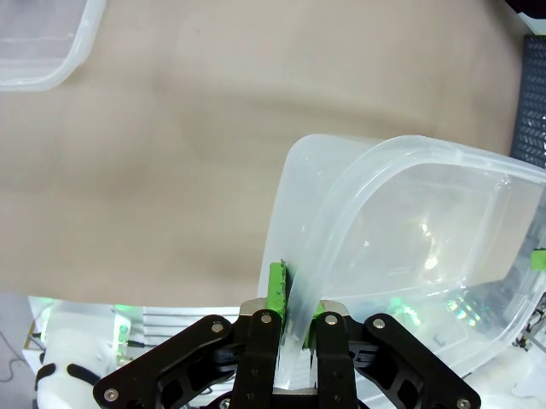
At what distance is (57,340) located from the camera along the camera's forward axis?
38.0 centimetres

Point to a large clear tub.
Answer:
[409,221]

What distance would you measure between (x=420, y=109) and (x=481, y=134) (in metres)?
0.167

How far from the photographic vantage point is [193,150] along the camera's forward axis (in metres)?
0.320

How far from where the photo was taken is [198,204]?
0.345 meters

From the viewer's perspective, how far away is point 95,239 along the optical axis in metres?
0.321

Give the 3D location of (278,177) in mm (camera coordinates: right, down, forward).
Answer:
(6, -37, 363)

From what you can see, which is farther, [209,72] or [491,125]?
[491,125]

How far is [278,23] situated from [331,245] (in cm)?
27.6

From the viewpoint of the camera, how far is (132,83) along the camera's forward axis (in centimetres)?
27.2

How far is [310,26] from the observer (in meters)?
0.301

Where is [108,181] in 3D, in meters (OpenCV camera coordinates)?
(-0.178, -0.030, 0.302)

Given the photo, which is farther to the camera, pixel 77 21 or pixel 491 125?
pixel 491 125

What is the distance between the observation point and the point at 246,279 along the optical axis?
40.6 cm

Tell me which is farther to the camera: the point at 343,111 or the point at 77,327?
the point at 77,327

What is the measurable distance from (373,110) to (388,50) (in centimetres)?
8.2

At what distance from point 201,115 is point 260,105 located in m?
0.064

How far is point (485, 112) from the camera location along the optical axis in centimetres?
42.8
